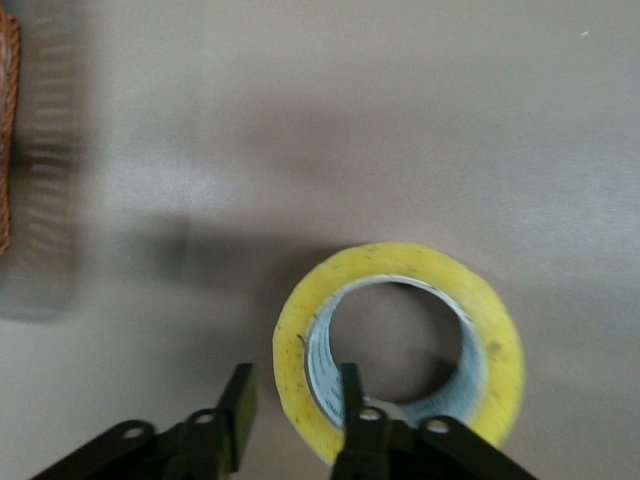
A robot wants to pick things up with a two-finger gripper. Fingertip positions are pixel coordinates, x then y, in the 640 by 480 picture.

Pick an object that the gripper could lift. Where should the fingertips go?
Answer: [[274, 302], [354, 324]]

